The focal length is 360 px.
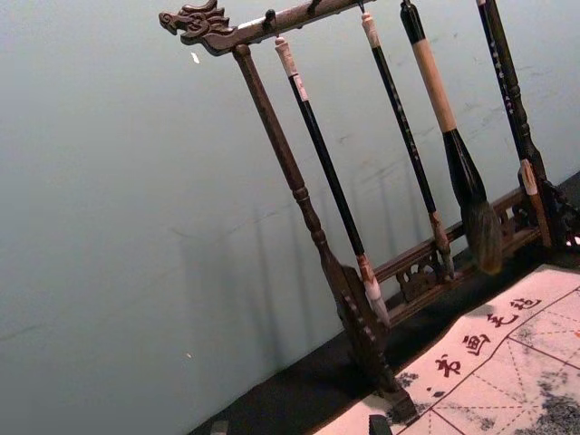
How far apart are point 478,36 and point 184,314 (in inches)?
19.08

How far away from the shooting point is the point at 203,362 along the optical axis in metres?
0.392

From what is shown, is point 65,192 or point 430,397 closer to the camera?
point 430,397

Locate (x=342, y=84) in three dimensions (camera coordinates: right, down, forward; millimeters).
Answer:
(56, -142, 397)

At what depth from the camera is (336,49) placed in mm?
388

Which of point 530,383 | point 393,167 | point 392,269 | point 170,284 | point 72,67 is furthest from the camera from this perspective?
point 393,167

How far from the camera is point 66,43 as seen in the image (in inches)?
12.13

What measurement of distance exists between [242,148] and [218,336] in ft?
0.684

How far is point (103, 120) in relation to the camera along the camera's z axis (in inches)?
13.01

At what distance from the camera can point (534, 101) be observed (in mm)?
489

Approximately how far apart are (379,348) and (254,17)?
0.326 metres

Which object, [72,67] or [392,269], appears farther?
[72,67]

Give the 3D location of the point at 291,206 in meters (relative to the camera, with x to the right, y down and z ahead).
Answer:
(0.000, -0.007, 0.403)

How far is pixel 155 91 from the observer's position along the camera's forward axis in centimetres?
34.1

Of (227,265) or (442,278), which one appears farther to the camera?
(227,265)

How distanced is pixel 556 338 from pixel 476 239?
7.7cm

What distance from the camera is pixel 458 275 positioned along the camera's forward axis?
0.926 feet

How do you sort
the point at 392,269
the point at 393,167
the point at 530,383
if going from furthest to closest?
the point at 393,167 → the point at 392,269 → the point at 530,383

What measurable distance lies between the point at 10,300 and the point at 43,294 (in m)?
0.026

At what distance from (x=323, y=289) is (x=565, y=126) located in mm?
428

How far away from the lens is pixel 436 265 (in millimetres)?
285

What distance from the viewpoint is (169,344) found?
381mm

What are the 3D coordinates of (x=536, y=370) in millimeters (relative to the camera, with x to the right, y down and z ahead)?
(148, 96, 213)
